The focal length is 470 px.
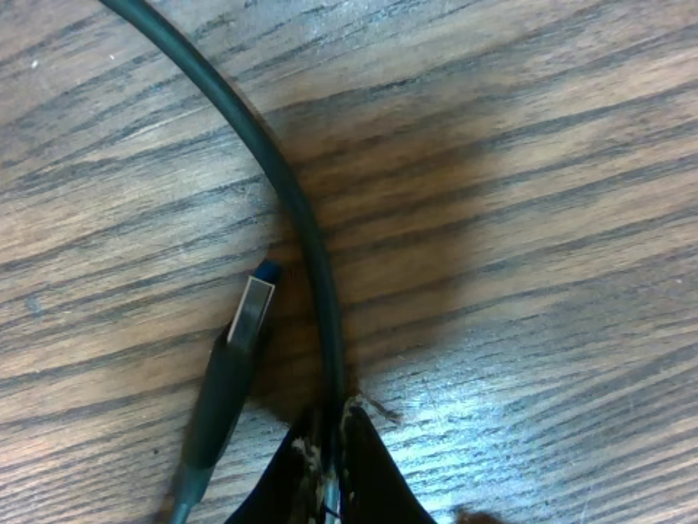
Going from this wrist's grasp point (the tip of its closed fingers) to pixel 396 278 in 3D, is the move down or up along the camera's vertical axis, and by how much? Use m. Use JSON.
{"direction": "up", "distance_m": 0.031}

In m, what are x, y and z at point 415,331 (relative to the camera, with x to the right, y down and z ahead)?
(0.013, 0.013, 0.092)

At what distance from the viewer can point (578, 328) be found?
9.3 centimetres

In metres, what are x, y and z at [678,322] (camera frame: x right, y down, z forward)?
(0.064, 0.012, 0.093)

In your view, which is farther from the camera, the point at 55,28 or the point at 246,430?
the point at 246,430

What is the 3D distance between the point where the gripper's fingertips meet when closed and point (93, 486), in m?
0.05

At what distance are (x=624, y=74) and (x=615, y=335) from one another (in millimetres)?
48

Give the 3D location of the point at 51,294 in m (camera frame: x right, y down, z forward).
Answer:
(-0.057, 0.006, 0.088)

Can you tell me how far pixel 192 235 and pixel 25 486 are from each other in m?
0.07

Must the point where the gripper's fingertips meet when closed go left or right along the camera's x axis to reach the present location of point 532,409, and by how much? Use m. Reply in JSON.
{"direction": "right", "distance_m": 0.041}

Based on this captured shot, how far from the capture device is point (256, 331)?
3.42 inches

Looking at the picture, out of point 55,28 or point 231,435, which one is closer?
point 55,28

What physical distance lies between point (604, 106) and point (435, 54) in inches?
1.20

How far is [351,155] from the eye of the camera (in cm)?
8.2

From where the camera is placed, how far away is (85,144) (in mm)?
81

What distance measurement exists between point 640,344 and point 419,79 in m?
0.07

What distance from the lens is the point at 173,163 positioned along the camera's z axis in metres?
0.08

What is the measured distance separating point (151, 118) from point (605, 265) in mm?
86

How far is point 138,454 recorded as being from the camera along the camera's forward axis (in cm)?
9.8

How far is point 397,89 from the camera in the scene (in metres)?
0.08

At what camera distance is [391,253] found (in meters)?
0.09

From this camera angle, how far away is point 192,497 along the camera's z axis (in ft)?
0.32

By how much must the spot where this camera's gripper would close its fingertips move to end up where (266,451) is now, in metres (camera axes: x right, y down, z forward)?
(-0.014, 0.006, 0.003)
